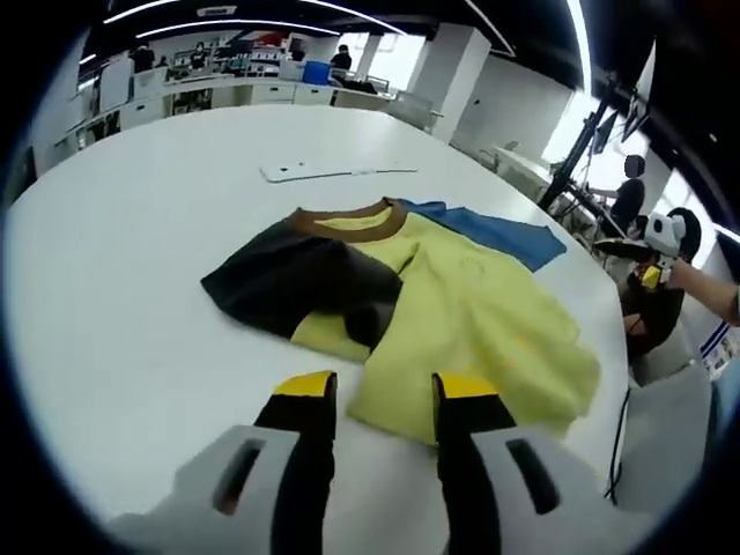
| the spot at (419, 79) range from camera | 3288 mm. |
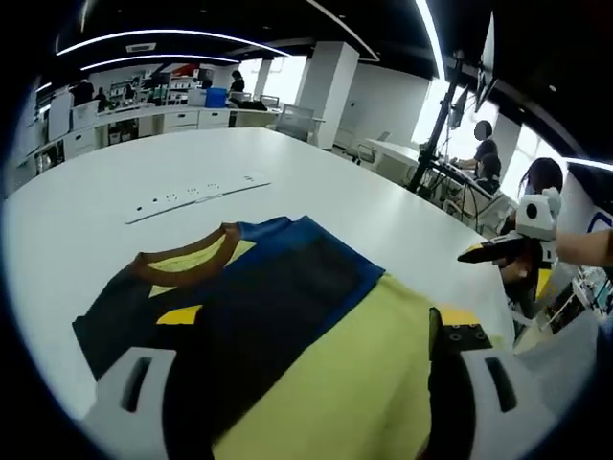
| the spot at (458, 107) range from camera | 1044 mm. |
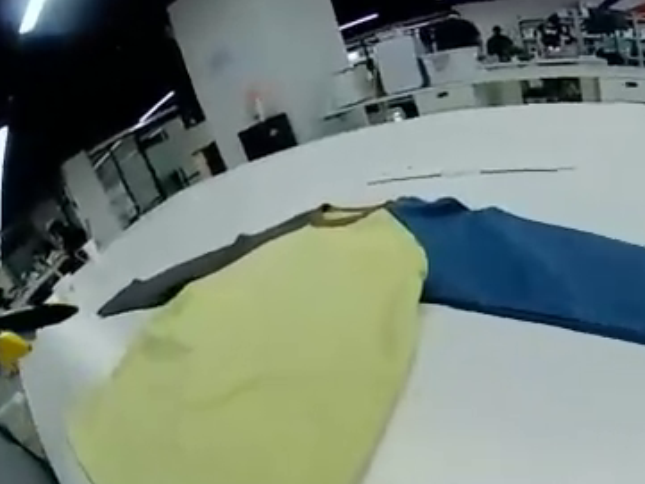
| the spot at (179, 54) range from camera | 3221 mm. |
